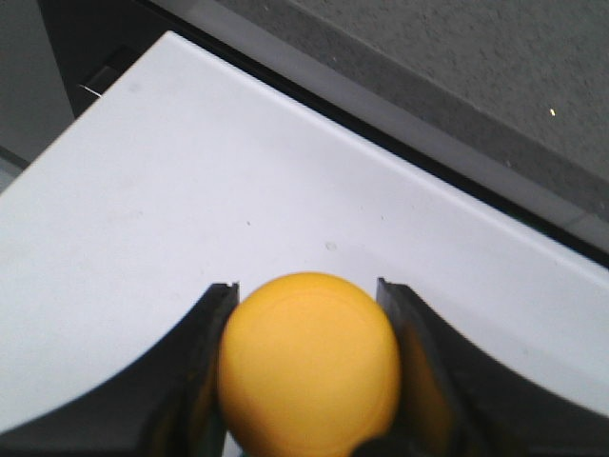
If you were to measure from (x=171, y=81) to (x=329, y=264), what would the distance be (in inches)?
8.43

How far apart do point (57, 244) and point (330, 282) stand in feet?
0.95

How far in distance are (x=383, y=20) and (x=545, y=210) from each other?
22.2 cm

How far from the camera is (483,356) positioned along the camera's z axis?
84 mm

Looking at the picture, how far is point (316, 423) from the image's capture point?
91mm

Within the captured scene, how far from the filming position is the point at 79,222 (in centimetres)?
34.3

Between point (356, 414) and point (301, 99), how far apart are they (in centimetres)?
37.6

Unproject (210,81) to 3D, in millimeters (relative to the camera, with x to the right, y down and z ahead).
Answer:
(-86, -115, 426)

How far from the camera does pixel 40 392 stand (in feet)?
0.96

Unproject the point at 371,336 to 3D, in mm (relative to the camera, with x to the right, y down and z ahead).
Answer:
(14, 28, 100)

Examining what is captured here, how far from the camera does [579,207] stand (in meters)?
0.38

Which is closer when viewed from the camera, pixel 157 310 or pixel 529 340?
pixel 157 310

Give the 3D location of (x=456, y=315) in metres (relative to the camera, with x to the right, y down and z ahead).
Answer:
(0.122, 0.087, 0.379)

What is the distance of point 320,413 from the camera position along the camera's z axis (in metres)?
0.09

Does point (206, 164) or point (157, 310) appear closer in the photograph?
point (157, 310)

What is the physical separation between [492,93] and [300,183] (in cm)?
16.7

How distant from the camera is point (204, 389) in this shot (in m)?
0.09

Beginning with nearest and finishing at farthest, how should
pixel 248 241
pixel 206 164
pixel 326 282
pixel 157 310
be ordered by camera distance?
pixel 326 282, pixel 157 310, pixel 248 241, pixel 206 164

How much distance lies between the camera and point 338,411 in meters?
0.09

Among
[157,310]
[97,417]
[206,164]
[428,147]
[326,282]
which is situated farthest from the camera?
[428,147]

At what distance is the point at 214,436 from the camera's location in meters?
0.10

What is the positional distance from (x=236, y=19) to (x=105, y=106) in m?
0.13

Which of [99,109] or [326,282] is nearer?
[326,282]
